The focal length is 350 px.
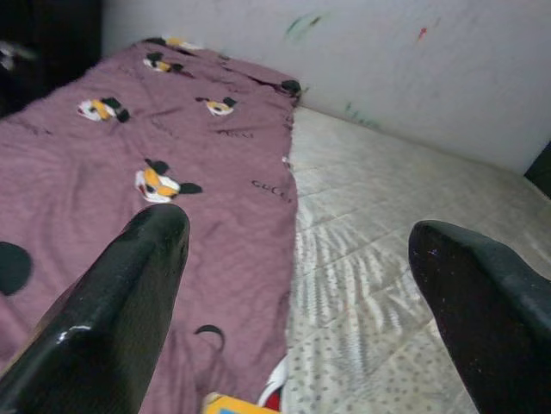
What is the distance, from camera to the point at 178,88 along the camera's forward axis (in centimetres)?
107.9

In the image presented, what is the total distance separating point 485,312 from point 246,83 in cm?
127.3

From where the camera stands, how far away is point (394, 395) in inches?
19.47

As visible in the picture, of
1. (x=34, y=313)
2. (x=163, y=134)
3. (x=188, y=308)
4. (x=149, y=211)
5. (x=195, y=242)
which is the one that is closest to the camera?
(x=149, y=211)

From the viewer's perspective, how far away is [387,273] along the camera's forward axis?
71.4 centimetres

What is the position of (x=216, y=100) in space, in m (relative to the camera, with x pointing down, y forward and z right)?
(-0.330, 1.092, -0.193)

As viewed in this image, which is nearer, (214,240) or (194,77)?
(214,240)

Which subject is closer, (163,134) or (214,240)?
(214,240)

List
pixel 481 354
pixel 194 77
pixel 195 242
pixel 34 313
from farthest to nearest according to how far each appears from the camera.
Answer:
1. pixel 194 77
2. pixel 195 242
3. pixel 34 313
4. pixel 481 354

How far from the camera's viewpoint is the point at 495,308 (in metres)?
0.066

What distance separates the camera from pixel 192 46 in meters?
1.292

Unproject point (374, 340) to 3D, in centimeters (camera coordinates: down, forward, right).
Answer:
(21.6, 56.5, 15.6)

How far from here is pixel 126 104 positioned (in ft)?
2.988

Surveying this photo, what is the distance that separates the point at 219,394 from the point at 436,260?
376 millimetres

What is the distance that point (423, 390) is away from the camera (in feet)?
1.689

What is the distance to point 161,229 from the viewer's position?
8.3 centimetres

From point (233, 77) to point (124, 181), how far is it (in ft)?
2.378

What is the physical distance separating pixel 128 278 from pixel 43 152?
743 millimetres

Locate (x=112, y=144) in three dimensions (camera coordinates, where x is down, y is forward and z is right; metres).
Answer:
(-0.133, 0.753, -0.358)

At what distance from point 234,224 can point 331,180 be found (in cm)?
40.4

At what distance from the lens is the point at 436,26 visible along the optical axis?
4.184 ft

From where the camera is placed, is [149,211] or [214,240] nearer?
[149,211]

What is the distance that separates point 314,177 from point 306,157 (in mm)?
106
